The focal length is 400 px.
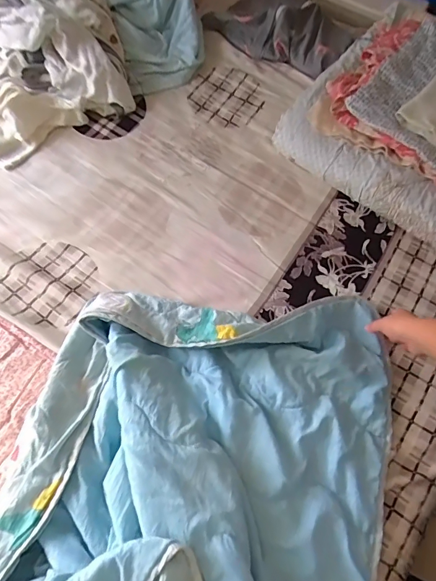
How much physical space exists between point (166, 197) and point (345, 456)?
0.587m

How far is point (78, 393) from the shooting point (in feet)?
2.081

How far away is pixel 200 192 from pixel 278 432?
1.647ft

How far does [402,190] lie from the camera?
28.70 inches

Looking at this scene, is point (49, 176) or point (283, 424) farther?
point (49, 176)

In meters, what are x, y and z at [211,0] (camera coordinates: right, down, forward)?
(-0.015, -0.734, 1.002)

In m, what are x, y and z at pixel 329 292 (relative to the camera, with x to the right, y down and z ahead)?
(0.215, 0.005, 0.747)

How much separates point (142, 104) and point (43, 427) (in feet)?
2.356

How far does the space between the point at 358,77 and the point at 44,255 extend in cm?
75.5

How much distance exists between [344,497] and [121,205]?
2.201ft

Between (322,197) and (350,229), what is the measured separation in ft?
0.305

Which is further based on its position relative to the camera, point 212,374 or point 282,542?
point 212,374

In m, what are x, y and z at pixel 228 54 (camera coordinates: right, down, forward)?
(0.027, -0.583, 0.973)

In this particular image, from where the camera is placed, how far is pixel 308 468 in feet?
1.934

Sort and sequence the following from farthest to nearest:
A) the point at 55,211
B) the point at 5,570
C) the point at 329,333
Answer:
the point at 55,211
the point at 329,333
the point at 5,570

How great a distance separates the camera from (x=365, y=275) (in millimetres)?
761

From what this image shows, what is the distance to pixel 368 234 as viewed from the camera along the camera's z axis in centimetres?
79.4

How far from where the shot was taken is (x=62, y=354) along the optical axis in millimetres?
651

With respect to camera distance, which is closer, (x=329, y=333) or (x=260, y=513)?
(x=260, y=513)

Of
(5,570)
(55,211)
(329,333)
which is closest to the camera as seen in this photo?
(5,570)

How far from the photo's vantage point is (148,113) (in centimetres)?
92.5

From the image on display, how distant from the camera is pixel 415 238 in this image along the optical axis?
778 mm

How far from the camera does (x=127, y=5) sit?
0.932 meters
